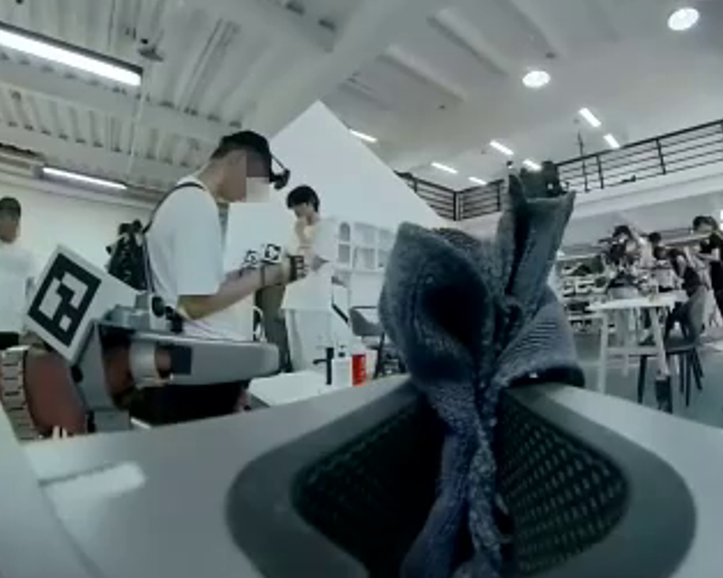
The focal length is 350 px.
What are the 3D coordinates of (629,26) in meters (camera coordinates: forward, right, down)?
(4.002, 4.811, -4.901)

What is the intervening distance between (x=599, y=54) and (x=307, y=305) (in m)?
7.38

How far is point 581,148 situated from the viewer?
5871mm

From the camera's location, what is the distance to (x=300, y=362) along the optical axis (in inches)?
102.81

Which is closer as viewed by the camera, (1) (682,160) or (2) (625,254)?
(2) (625,254)

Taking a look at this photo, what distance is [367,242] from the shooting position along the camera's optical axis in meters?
4.92

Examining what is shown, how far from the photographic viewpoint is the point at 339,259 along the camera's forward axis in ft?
15.23

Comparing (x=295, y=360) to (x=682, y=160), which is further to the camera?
(x=682, y=160)

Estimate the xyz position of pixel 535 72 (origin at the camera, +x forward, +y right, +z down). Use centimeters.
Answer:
(503.3, 304.5, -398.7)

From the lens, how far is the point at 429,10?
1.48m

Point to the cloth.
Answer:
(473, 323)

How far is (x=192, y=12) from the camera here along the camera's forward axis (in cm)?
191.0

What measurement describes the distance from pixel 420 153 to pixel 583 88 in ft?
15.11

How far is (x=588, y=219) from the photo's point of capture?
19.738 ft

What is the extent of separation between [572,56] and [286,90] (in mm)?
6623

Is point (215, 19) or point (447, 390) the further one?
point (215, 19)

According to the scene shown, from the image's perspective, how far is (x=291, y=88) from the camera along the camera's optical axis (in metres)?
2.51

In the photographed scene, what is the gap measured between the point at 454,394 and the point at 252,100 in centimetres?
358.9
